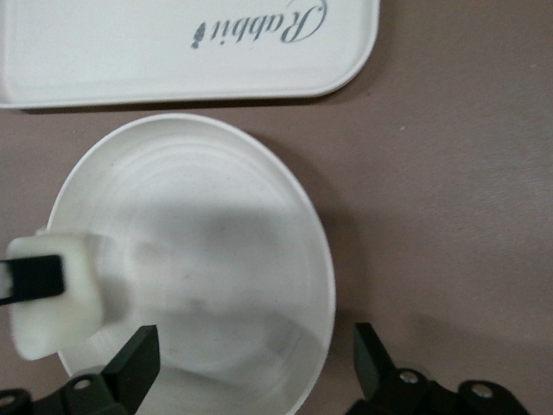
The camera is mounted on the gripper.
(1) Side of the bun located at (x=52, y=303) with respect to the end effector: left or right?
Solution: left
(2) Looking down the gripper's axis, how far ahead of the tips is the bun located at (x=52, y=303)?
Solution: about 35 mm
